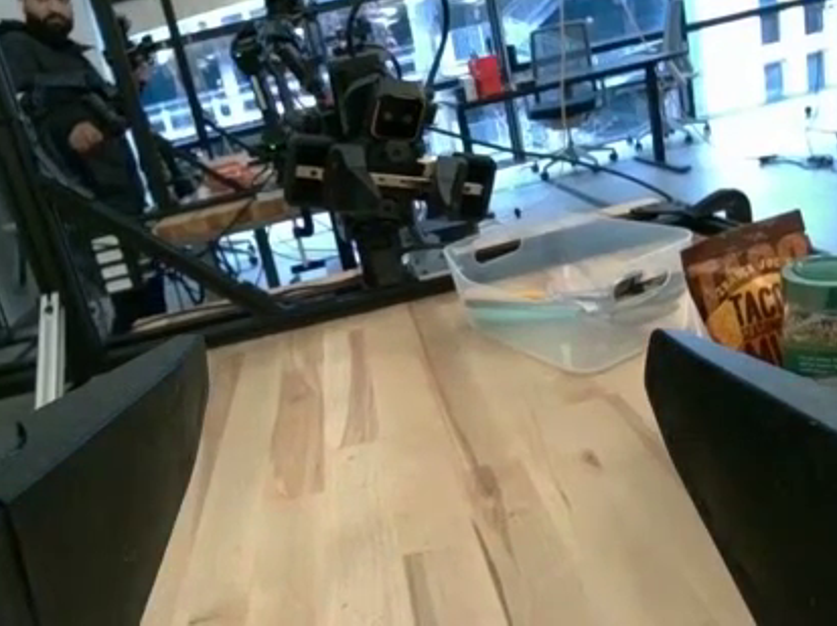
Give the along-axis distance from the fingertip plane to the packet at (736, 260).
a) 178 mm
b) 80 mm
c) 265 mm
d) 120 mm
c
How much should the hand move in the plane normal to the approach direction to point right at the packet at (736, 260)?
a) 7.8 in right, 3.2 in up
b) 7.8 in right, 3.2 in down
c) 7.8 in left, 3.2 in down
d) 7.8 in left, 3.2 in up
b
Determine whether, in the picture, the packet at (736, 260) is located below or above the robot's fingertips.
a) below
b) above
b
